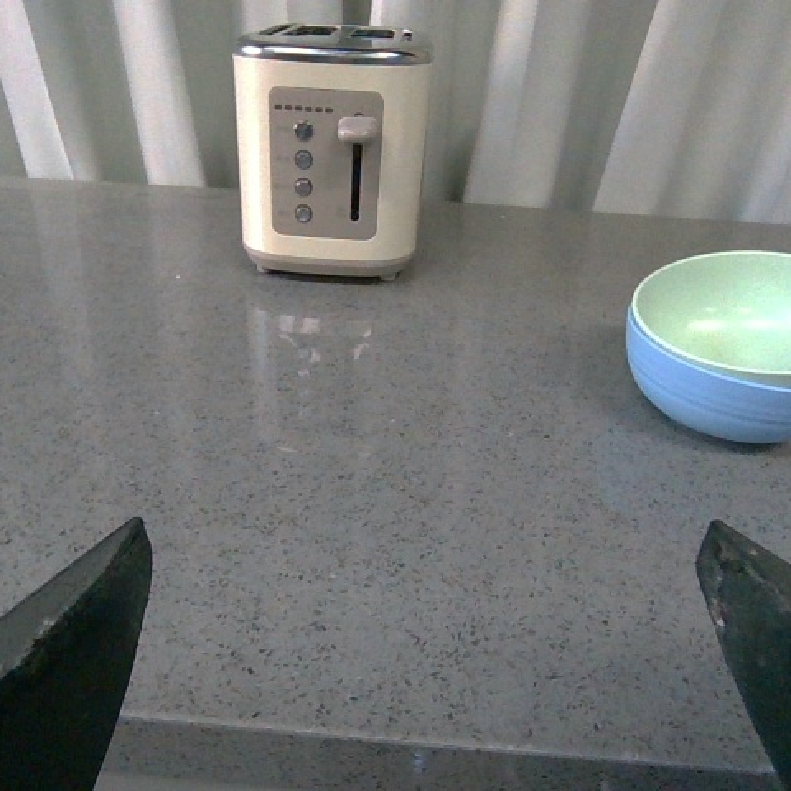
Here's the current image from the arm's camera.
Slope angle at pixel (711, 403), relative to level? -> ~68°.
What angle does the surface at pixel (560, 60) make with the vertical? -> ~2°.
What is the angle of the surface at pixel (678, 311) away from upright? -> ~19°.
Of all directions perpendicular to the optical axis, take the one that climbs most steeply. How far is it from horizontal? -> ~58°.
